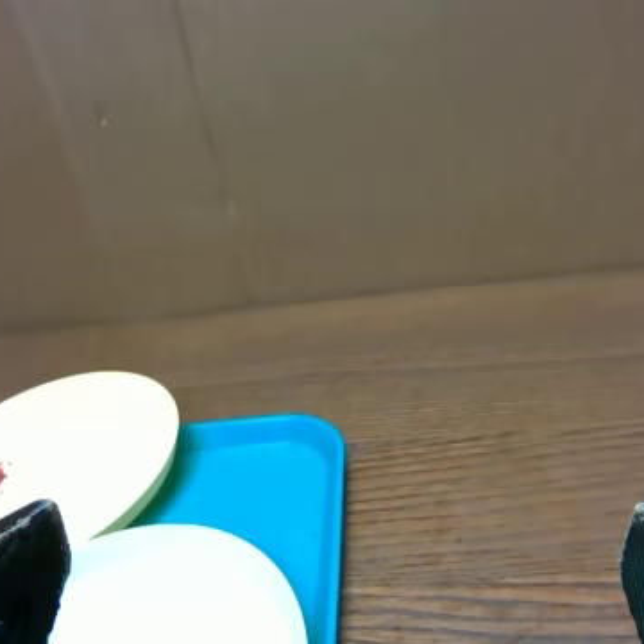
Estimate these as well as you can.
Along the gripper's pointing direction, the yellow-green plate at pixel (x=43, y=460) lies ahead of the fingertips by 27 centimeters.
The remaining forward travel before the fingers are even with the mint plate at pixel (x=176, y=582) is 15 centimeters.
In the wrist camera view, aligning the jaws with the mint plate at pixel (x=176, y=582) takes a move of 9 centimeters left and 18 centimeters down.
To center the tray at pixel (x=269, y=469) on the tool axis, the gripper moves 5 centimeters left and 18 centimeters down.
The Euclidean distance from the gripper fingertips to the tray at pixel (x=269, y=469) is 30 centimeters.
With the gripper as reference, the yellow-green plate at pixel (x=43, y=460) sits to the left.
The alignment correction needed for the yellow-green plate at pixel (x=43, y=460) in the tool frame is 22 centimeters left and 20 centimeters down.
